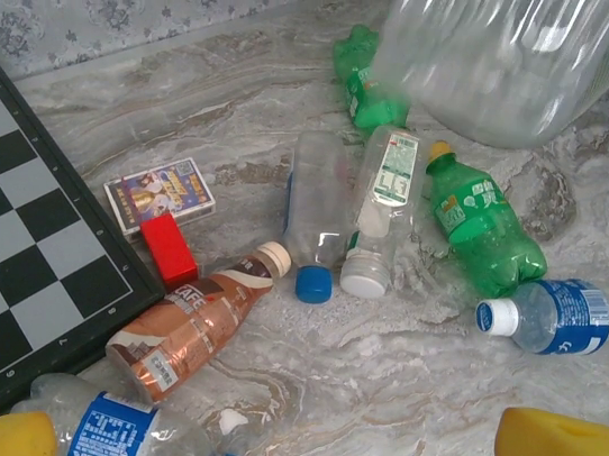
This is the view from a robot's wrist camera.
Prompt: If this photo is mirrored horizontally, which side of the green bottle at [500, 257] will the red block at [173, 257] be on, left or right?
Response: Right.

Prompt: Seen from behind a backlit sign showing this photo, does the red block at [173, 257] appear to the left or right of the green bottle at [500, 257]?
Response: Right.

